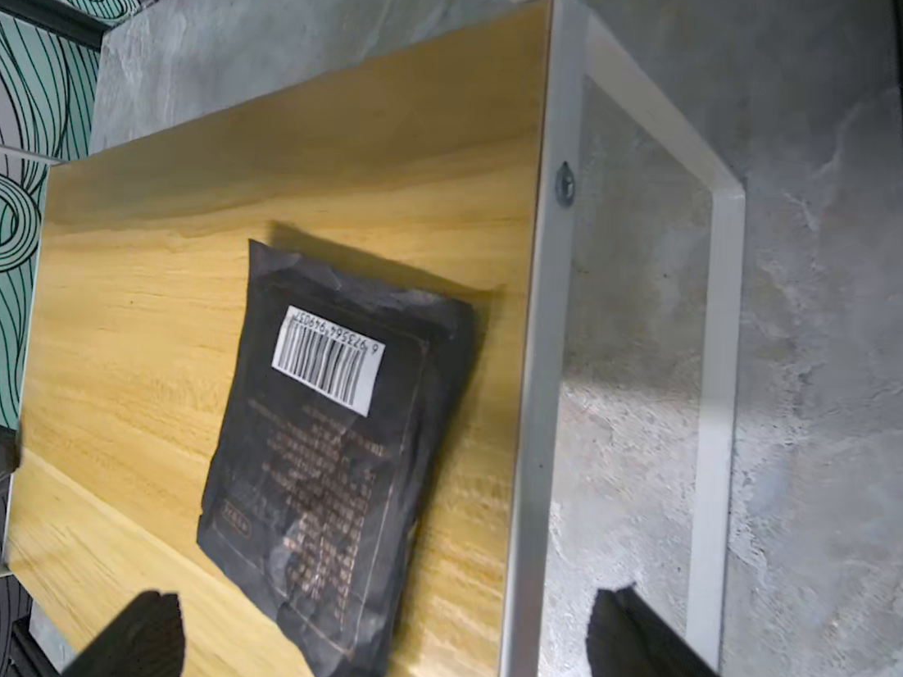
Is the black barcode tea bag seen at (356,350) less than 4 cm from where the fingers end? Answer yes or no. no
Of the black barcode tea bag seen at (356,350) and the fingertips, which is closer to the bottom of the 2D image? the fingertips
